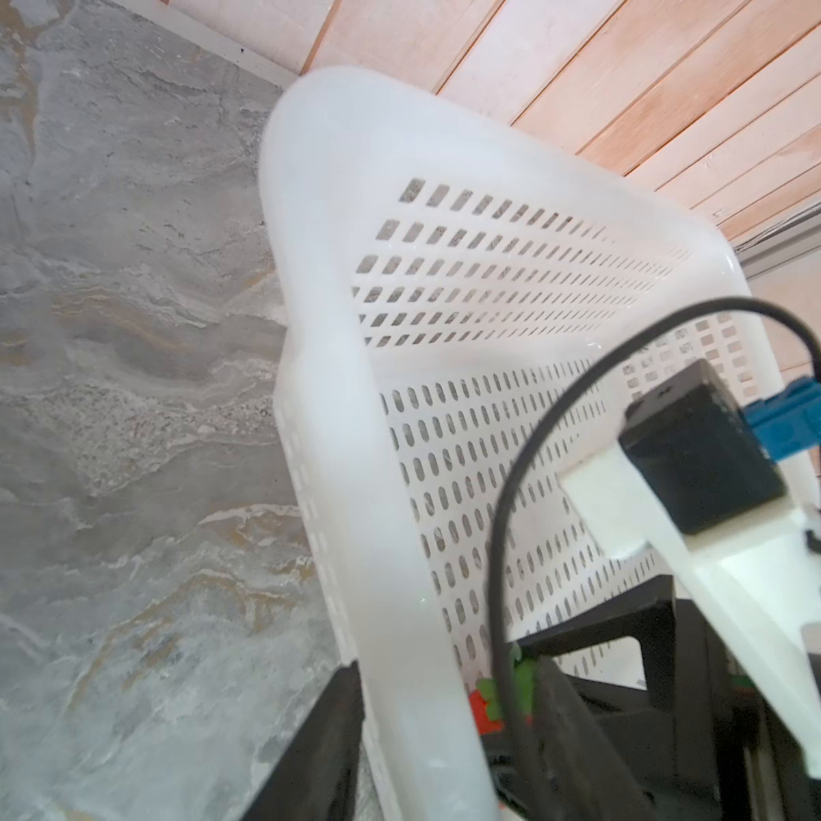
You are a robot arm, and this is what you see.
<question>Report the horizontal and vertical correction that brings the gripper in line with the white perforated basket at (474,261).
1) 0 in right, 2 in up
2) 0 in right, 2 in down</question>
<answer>1) 0 in right, 2 in up</answer>
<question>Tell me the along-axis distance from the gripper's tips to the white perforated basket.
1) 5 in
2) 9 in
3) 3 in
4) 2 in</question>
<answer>1) 5 in</answer>
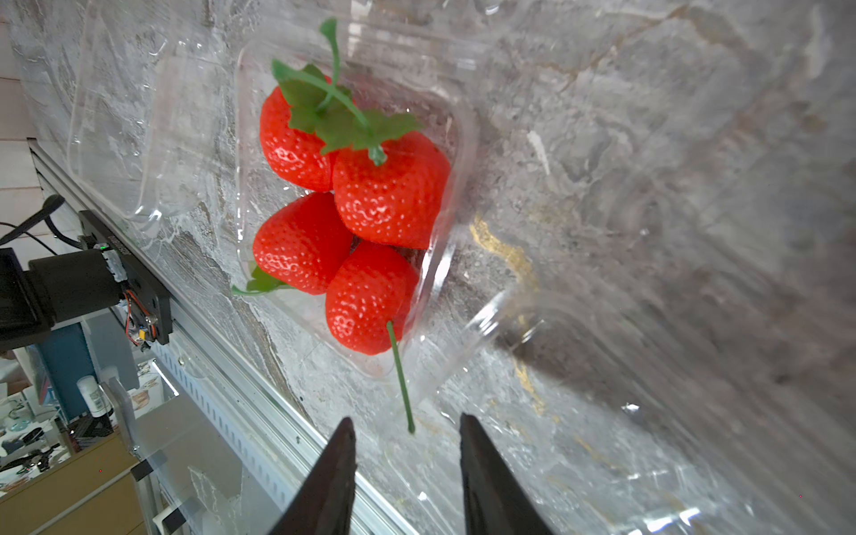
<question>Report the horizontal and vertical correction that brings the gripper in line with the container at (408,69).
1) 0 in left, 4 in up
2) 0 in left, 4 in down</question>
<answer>1) 0 in left, 4 in up</answer>
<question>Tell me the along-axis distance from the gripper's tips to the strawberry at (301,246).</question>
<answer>2 in</answer>
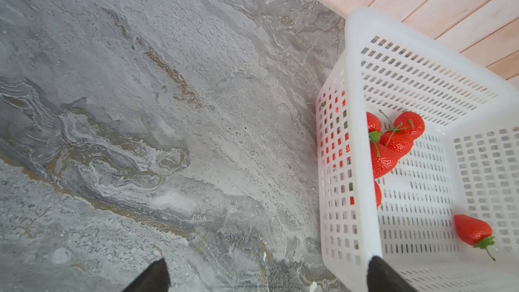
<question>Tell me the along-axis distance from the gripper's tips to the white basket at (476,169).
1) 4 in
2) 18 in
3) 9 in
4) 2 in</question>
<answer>3) 9 in</answer>
